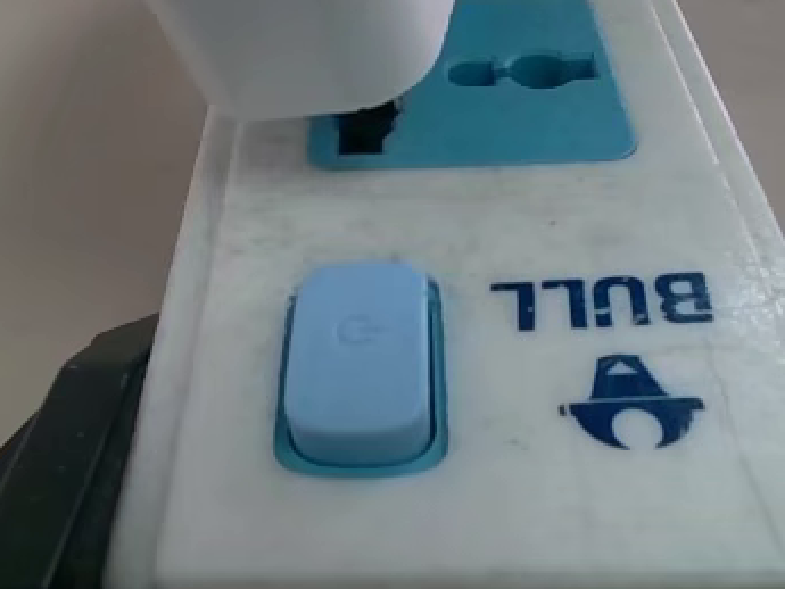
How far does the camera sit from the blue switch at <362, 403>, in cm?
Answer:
6.6 centimeters.
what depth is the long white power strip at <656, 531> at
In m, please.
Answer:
0.061 meters.
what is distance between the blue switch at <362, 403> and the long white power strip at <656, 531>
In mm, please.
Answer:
22 millimeters.
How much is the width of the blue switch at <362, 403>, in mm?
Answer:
12 millimeters.
